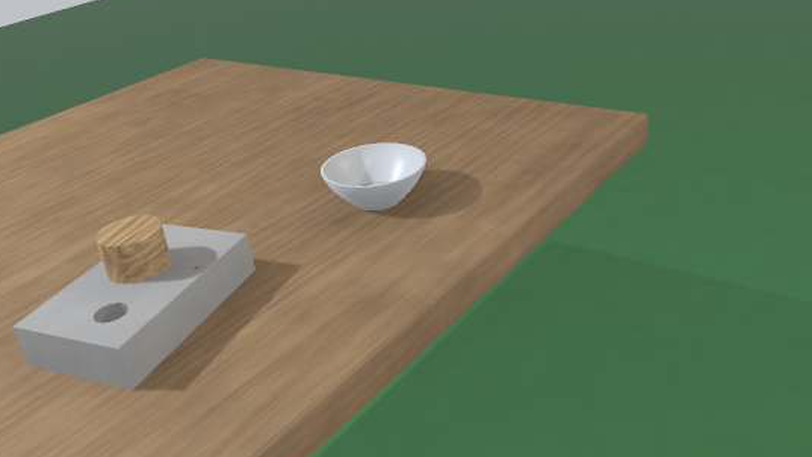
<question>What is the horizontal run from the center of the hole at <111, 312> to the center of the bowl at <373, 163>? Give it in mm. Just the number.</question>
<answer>226</answer>
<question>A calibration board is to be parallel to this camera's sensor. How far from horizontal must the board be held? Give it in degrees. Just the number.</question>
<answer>62</answer>
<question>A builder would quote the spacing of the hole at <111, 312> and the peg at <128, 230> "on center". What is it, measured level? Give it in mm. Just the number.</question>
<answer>51</answer>
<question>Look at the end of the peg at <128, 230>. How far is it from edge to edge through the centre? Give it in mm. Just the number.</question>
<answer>40</answer>
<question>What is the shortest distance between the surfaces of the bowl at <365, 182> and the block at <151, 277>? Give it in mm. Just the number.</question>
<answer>81</answer>
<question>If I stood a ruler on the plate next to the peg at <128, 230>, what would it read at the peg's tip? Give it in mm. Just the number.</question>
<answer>27</answer>
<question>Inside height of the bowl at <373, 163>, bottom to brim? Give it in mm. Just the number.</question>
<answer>25</answer>
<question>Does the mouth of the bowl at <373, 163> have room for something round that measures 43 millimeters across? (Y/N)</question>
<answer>Y</answer>
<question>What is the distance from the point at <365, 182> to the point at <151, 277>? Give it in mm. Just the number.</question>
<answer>200</answer>
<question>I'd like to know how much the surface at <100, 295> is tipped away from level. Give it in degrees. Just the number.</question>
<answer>0</answer>
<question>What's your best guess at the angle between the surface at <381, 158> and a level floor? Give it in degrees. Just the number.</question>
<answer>58</answer>
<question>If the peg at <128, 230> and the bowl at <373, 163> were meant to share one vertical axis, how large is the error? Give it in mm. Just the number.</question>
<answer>190</answer>
